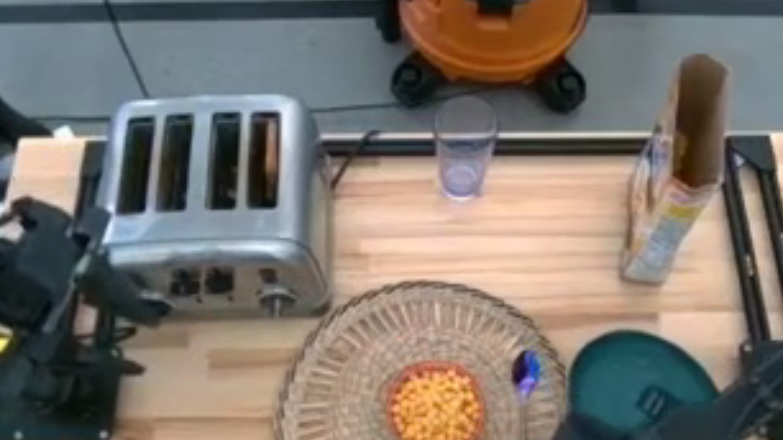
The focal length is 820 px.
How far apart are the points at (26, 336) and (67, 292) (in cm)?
5.0
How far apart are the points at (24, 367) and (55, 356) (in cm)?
2.3
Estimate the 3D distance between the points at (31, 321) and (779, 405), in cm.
57.7
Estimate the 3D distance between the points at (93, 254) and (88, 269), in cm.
1.9
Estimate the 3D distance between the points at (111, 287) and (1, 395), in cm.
12.4
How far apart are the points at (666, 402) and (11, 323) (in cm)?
59.8
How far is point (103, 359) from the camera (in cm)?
63.9
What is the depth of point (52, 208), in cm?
61.1
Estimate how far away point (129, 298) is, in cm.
67.2
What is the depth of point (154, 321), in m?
0.682
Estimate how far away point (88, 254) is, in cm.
68.2
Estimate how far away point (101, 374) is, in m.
0.652
